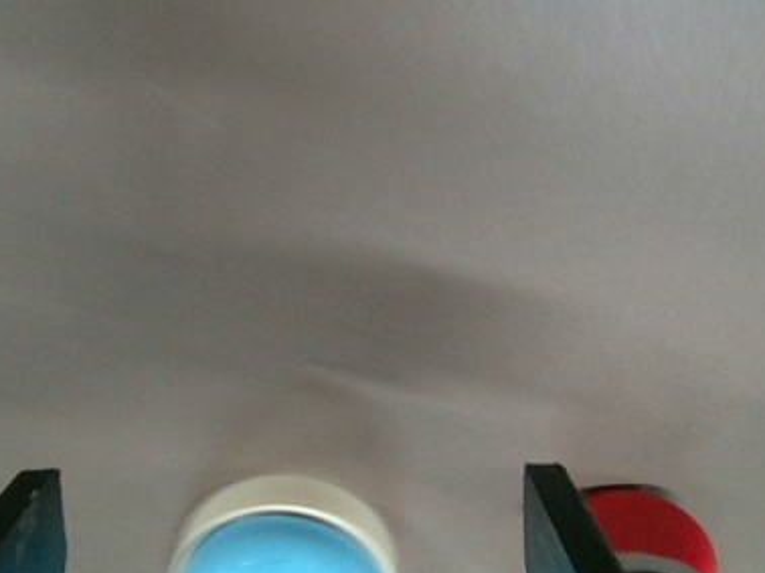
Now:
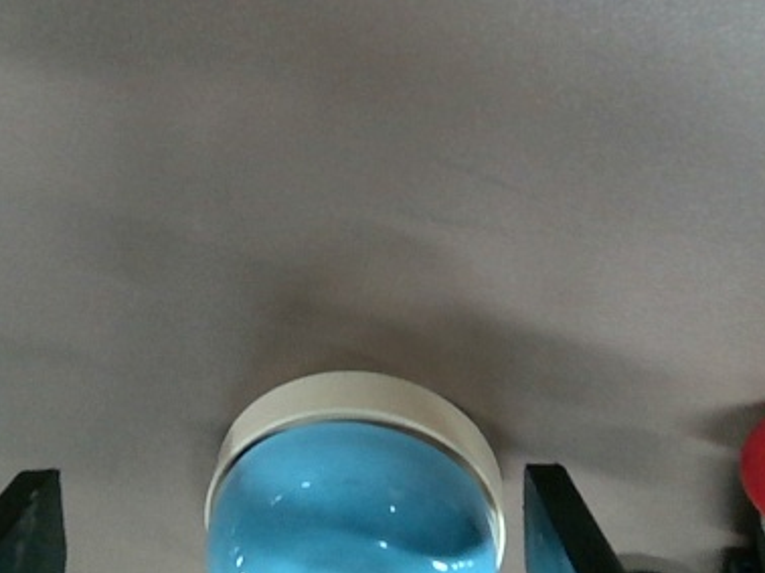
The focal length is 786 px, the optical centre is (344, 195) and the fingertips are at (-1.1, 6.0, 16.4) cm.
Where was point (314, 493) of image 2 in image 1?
[257, 569]
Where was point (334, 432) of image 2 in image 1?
[274, 523]
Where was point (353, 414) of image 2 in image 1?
[288, 509]
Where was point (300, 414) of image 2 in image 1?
[251, 507]
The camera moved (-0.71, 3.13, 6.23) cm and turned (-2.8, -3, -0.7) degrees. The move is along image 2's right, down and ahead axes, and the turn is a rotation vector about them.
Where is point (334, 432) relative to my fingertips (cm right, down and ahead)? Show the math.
Match in image 1: (274, 523)
Lens distortion: small
Without the rotation = (274, 523) rotated by (2.8, 3, 0.7) degrees = (313, 477)
Parallax in y = 477 - 432 = 45 px
Pixels from centre = 477 - 195 = 282 px
Depth = (focal length * move down - pixels from centre * move ahead) / parallax = (786 * 3.13 - 282 * 6.23) / 45 = (2460.18 - 1756.86) / 45 = 703.32 / 45 = 15.6 cm
Right of the camera = (x - centre x) * depth / focal length = (334 - 344) * 15.6 / 786 = -0.2 cm
Down from the camera = (y - centre y) * depth / focal length = (432 - 195) * 15.6 / 786 = 4.7 cm
From the fingertips = (right, down, depth) - fingertips = (-0.2, 4.7, 15.6) - (-1.1, 6.0, 16.4) = (0.9, -1.3, -0.8) cm
Between the fingers? maybe
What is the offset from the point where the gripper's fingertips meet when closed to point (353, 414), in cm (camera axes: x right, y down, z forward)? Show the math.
Match in image 1: (288, 509)
Lens distortion: small
Without the rotation = (288, 509) rotated by (2.8, 3, 0.7) degrees = (326, 464)
Parallax in y = 464 - 414 = 50 px
Pixels from centre = 464 - 195 = 269 px
Depth = (focal length * move down - pixels from centre * move ahead) / parallax = (786 * 3.13 - 269 * 6.23) / 50 = (2460.18 - 1675.87) / 50 = 784.31 / 50 = 15.7 cm
Right of the camera = (x - centre x) * depth / focal length = (353 - 344) * 15.7 / 786 = 0.2 cm
Down from the camera = (y - centre y) * depth / focal length = (414 - 195) * 15.7 / 786 = 4.4 cm
From the fingertips = (right, down, depth) - fingertips = (0.2, 4.4, 15.7) - (-1.1, 6.0, 16.4) = (1.3, -1.6, -0.7) cm
Between the fingers? maybe
